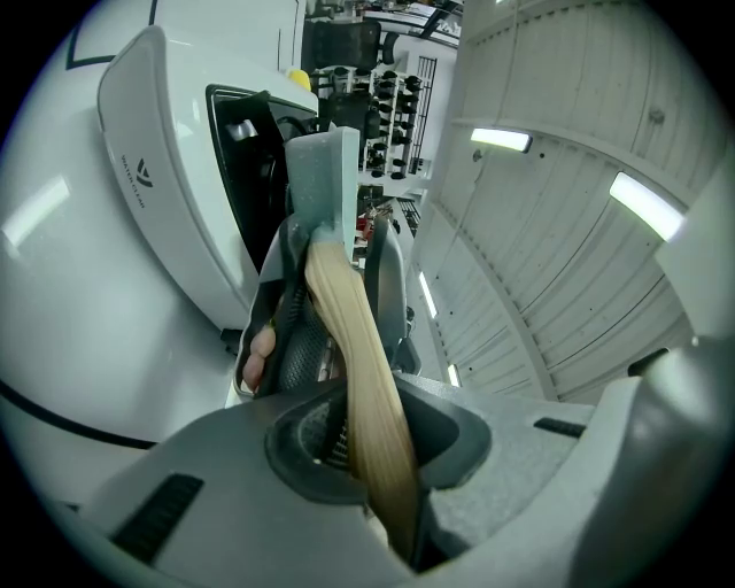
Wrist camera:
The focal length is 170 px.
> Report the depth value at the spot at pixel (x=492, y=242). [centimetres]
214.8
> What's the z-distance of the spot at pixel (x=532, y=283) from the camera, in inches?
60.1
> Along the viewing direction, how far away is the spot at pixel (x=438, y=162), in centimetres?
308.3
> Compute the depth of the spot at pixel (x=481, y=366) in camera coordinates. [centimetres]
229.1
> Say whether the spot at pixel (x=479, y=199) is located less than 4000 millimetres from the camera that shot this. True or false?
true
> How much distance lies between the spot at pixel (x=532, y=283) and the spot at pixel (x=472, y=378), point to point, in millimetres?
1811
